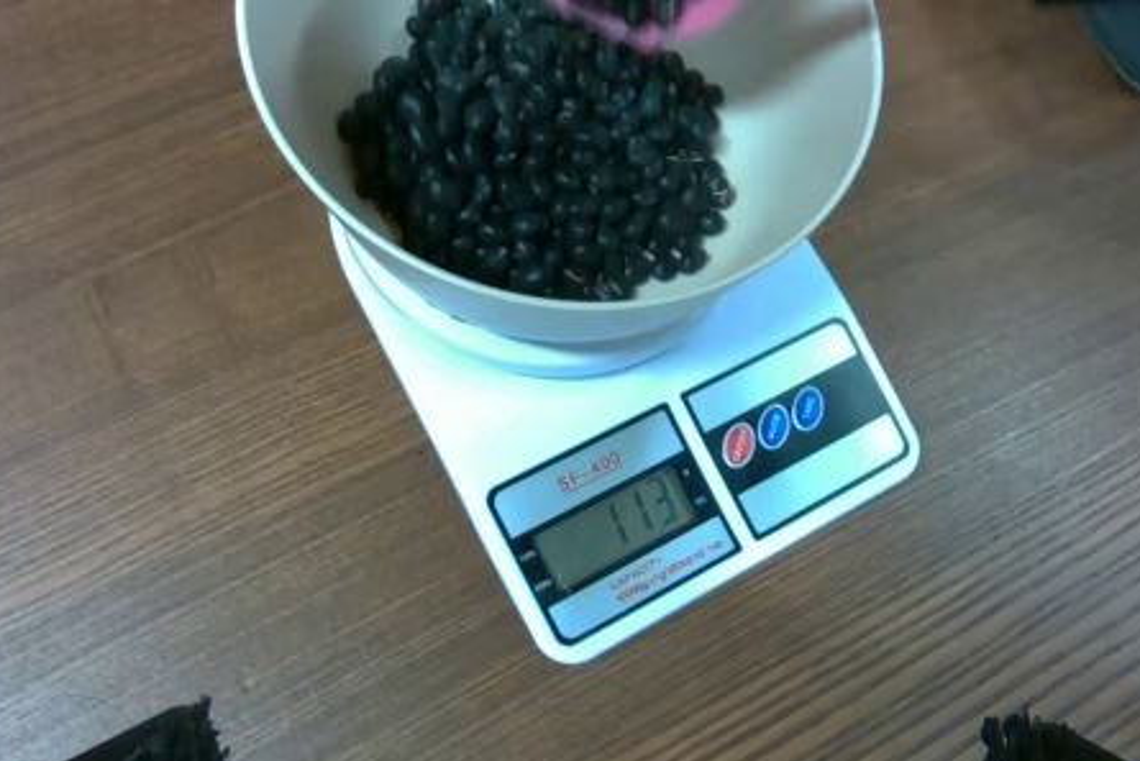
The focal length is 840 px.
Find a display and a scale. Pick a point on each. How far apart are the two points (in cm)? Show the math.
Display: at (644, 511), depth ≈ 27.4 cm
Scale: at (657, 452), depth ≈ 27.7 cm
Offset across the image ≈ 2.0 cm
Depth offset = 27.7 - 27.4 = 0.3 cm
Total distance = √(offset across the image² + depth offset²) = √(2.0² + 0.3²) = 2.0 cm
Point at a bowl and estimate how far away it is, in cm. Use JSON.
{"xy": [792, 55], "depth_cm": 26.1}
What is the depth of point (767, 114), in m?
0.274
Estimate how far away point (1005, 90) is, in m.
0.361
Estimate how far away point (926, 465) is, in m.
0.313
